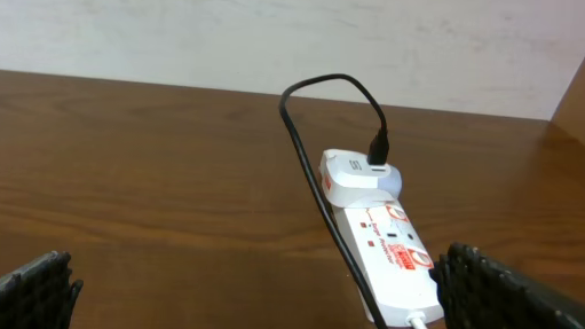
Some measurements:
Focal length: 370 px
So how long's the white adapter located at (361, 186)? Tell me briefly. Best guess, 16.3 cm.
